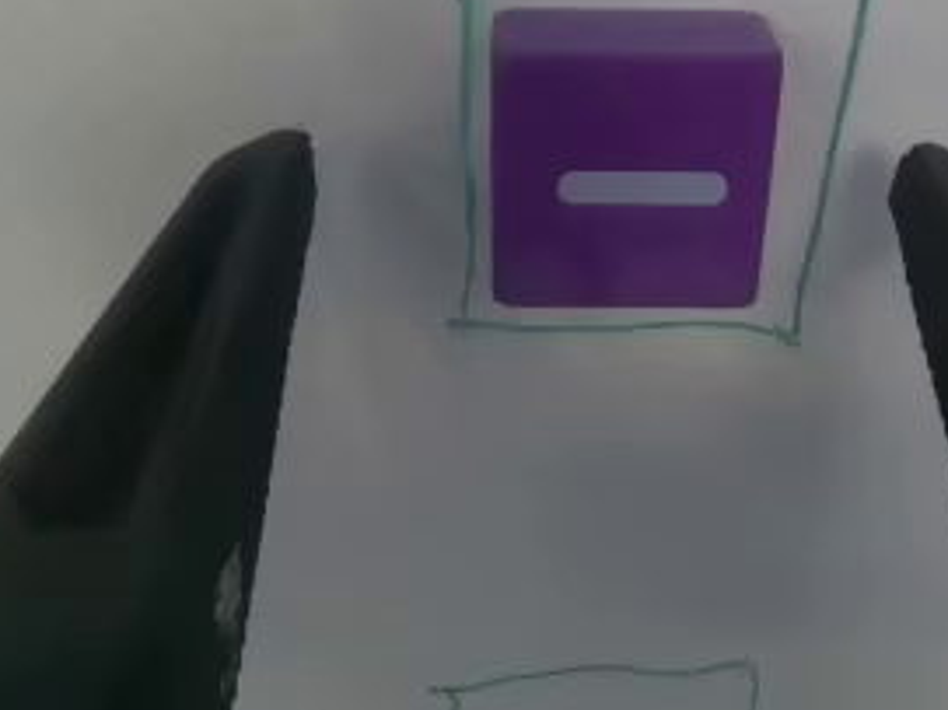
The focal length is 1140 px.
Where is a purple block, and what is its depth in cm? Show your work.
Position in the image: (634, 92)
Opposite edges: (636, 12), (636, 306)
Size in pixels = 306 − 12 = 294 px
Real size ≈ 3.1 cm
Depth = focal length × real size ÷ size in pixels = 1140 × 3.1 ÷ 294 = 12.0 cm
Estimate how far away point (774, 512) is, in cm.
15.9
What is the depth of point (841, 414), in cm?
15.2
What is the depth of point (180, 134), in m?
0.133
